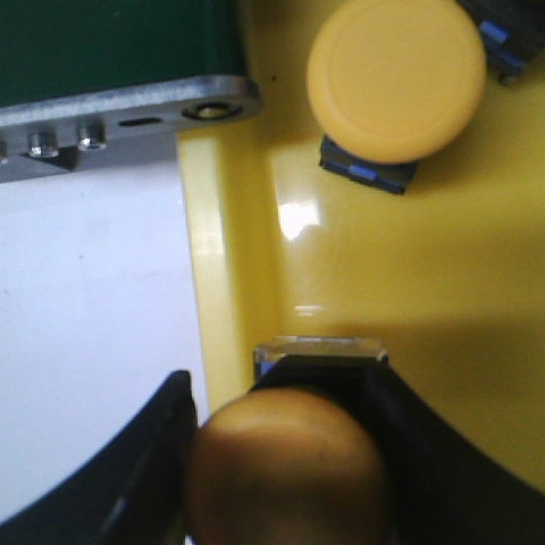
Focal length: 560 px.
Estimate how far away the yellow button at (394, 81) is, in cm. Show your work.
Actual size ≈ 4.0 cm
Edges: (307, 81), (484, 81)
Apparent size = 484 − 307 = 177 px
Depth = focal length × actual size / apparent size = 560 × 4.0 / 177 = 12.7 cm
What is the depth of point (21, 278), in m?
0.221
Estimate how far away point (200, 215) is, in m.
0.179
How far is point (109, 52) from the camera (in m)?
0.141
